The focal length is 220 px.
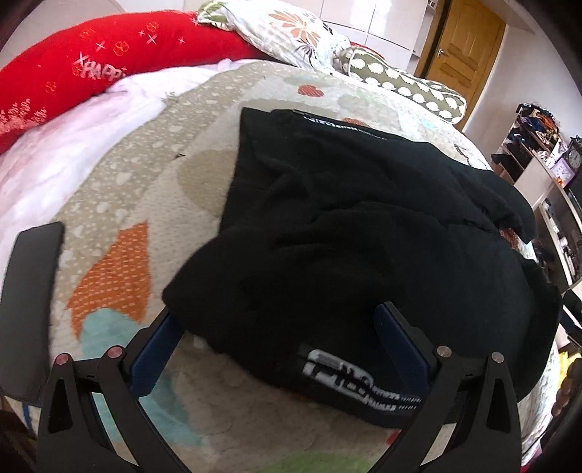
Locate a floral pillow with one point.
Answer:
(287, 36)

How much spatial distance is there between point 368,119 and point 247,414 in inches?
15.66

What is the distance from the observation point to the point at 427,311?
124 mm

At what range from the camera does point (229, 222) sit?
0.151 meters

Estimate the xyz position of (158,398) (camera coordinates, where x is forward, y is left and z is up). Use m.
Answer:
(0.083, 0.064, -0.085)

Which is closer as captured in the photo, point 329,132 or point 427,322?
point 427,322

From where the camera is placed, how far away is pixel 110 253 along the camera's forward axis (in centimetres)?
12.8

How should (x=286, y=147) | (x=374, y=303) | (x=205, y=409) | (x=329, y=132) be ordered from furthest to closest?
(x=329, y=132) > (x=286, y=147) > (x=374, y=303) > (x=205, y=409)

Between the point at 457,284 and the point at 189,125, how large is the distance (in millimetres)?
320

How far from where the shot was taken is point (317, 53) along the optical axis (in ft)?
1.464

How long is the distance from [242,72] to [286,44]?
0.181 m

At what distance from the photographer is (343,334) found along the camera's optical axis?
104mm

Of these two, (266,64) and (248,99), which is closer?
(248,99)

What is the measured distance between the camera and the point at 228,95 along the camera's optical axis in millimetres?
293

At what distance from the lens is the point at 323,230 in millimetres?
136

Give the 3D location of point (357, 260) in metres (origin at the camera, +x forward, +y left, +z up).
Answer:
(0.130, -0.047, -0.014)

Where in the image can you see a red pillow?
(108, 69)

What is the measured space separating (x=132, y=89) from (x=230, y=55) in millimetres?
278

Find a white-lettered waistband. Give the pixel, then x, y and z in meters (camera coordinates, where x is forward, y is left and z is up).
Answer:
(349, 378), at (0.090, -0.034, -0.068)

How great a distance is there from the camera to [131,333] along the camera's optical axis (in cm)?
9.9
